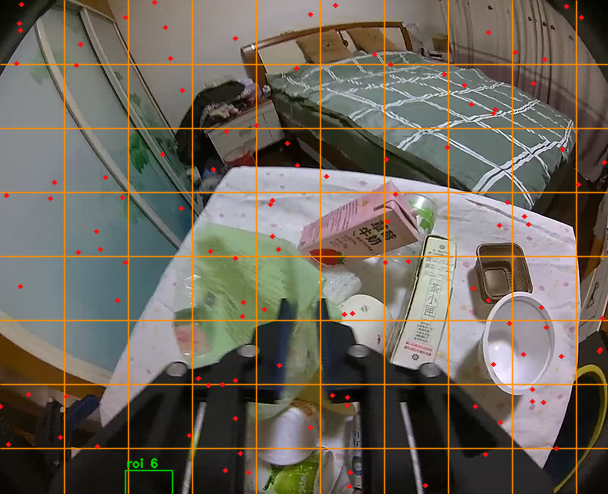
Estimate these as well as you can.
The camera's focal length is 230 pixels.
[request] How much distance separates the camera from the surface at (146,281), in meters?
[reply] About 0.65 m
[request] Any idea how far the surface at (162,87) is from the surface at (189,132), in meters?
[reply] About 0.59 m
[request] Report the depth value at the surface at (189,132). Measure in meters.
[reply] About 1.63 m
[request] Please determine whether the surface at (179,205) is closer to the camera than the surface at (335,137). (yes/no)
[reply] No
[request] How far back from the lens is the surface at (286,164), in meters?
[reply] About 1.80 m
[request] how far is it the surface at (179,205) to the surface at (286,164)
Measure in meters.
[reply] About 0.89 m
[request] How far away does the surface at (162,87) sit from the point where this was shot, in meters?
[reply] About 1.43 m
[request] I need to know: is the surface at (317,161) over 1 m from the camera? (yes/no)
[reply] Yes
